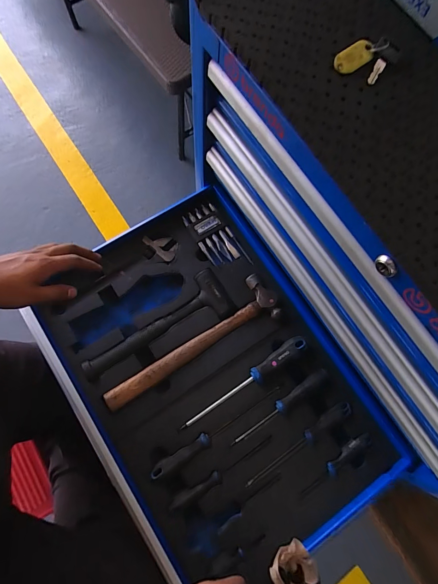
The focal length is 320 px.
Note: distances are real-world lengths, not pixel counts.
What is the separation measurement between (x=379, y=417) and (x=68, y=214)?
129.4 centimetres

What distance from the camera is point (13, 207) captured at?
4.319 feet

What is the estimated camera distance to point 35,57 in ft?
4.774

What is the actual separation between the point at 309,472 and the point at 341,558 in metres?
0.831

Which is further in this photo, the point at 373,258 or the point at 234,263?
the point at 234,263

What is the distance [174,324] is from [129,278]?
0.119m

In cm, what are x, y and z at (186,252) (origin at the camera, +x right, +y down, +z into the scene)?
(-5.9, -7.4, 58.5)

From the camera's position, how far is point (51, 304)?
546mm

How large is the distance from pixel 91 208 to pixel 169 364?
100.4 cm

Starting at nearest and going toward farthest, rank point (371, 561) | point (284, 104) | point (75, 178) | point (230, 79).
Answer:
point (284, 104) < point (230, 79) < point (371, 561) < point (75, 178)

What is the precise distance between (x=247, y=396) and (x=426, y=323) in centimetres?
32.0

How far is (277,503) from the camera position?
49.5 cm

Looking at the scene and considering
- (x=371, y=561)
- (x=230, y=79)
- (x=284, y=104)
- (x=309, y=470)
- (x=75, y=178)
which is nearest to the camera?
(x=284, y=104)

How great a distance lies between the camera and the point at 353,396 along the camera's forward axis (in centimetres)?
54.3

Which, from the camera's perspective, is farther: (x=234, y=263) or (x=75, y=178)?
(x=75, y=178)

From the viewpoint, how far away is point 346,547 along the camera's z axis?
41.48 inches

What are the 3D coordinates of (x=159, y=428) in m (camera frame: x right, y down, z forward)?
(-0.096, 0.221, 0.513)

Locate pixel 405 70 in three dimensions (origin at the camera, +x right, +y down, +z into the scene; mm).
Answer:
(178, -210, 302)

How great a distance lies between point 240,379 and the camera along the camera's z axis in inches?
21.13

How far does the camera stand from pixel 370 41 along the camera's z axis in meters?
0.301

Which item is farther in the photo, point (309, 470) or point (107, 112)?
point (107, 112)

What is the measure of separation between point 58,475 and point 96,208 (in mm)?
1001

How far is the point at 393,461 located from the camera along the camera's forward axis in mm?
519
